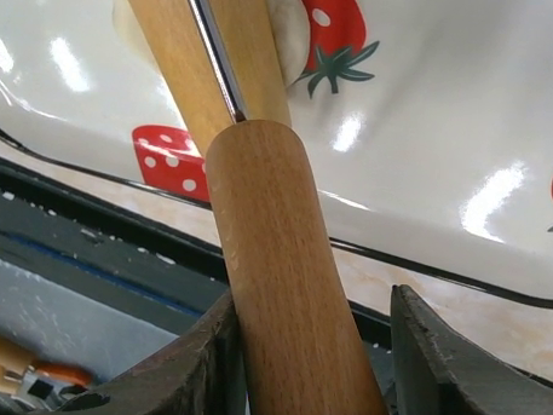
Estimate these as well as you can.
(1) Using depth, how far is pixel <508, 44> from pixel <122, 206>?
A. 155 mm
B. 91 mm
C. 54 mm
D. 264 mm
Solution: D
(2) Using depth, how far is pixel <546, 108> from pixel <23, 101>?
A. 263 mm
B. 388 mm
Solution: A
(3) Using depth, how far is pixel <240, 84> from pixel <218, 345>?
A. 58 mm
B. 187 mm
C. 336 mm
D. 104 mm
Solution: D
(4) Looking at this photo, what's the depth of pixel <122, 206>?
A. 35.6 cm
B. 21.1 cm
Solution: A
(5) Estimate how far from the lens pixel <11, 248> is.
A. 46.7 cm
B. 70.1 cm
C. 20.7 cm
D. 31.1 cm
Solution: A
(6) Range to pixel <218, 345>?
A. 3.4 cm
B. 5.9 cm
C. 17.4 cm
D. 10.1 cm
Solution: D
